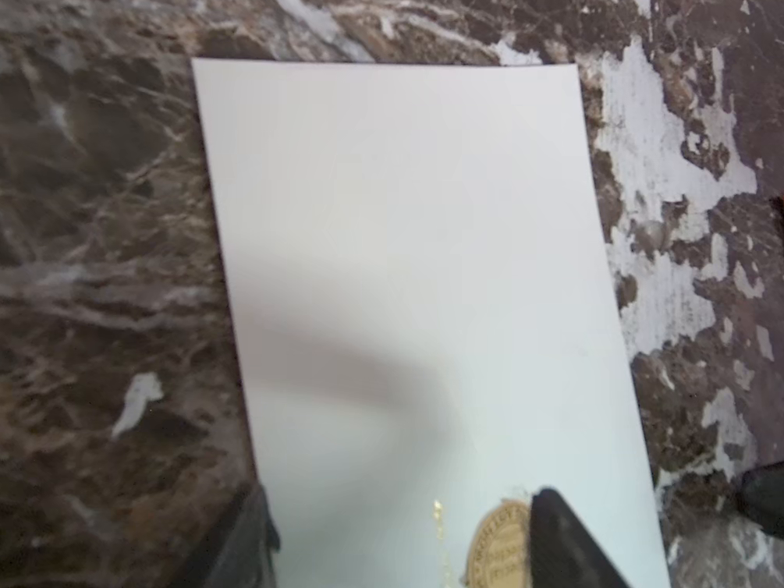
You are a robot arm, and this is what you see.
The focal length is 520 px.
Would you say the gold seal at pixel (498,575) is left or right of the gripper?
A) left
B) right
=> B
What is the remaining forward travel for the fingers to reach the gold seal at pixel (498,575)?
=> 13 mm
Tell me whether the gold seal at pixel (498,575) is above or below the gripper axis in the wrist view, and how far.
A) 39 mm down
B) 39 mm up
=> A
